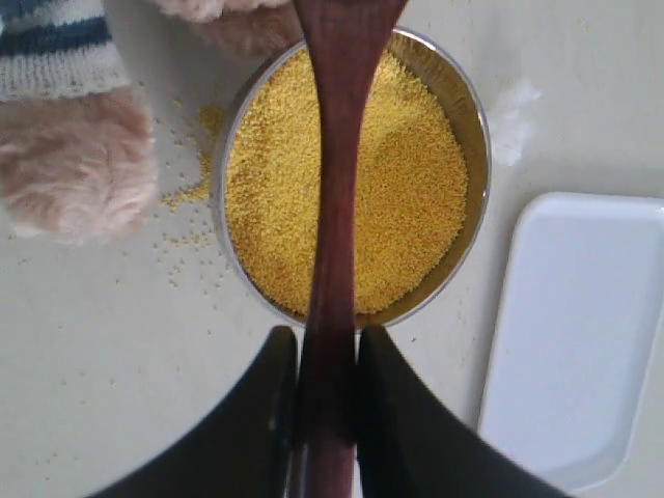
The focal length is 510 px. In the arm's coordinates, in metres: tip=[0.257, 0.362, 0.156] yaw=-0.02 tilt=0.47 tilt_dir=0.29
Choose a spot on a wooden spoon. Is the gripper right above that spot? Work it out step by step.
Wooden spoon: at (347, 31)
Where the gripper would land: (183, 224)
Error right in the image ≈ 0.004 m
Error up in the image ≈ 0.074 m
Image right, in the arm's axes = (cos(yaw), sin(yaw)) = (cos(-0.02), sin(-0.02)) = (1.000, -0.020)
Image up, in the arm's axes = (-sin(yaw), cos(yaw)) = (0.020, 1.000)
Move = error right × image right + error up × image up = 0.004 × (1.000, -0.020) + 0.074 × (0.020, 1.000) = (0.005, 0.074) m
Goal = tip + move = (0.257, 0.362) + (0.005, 0.074) = (0.262, 0.436) m
Length of the move = √(0.005² + 0.074²) = 0.074 m
Lined up (within 0.02 m)? 0.074 ≥ 0.02, so no
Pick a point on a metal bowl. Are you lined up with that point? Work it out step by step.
Metal bowl: at (418, 52)
Where the gripper would land: (183, 224)
Error right in the image ≈ 0.096 m
Error up in the image ≈ 0.086 m
Image right, in the arm's axes = (cos(yaw), sin(yaw)) = (cos(-0.02), sin(-0.02)) = (1.000, -0.020)
Image up, in the arm's axes = (-sin(yaw), cos(yaw)) = (0.020, 1.000)
Move = error right × image right + error up × image up = 0.096 × (1.000, -0.020) + 0.086 × (0.020, 1.000) = (0.098, 0.084) m
Goal = tip + move = (0.257, 0.362) + (0.098, 0.084) = (0.355, 0.446) m
Length of the move = √(0.098² + 0.084²) = 0.129 m
Lined up (within 0.02 m)? 0.129 ≥ 0.02, so no
